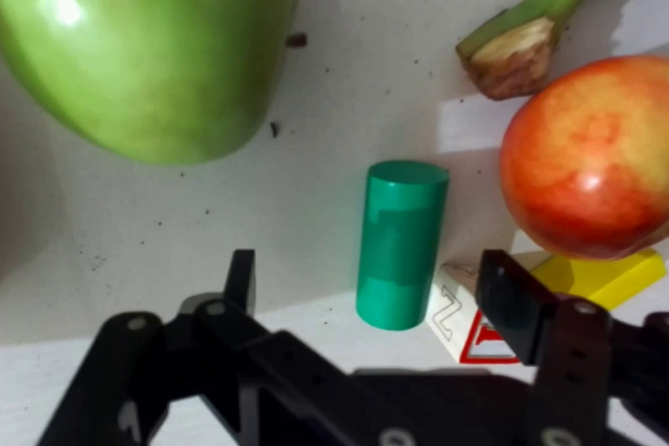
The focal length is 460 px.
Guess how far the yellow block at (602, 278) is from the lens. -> 19.1 centimetres
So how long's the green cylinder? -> 6.6 centimetres
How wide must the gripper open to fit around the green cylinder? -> 2.8 centimetres
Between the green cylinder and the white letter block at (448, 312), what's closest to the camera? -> the green cylinder
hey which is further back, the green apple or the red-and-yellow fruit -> the red-and-yellow fruit
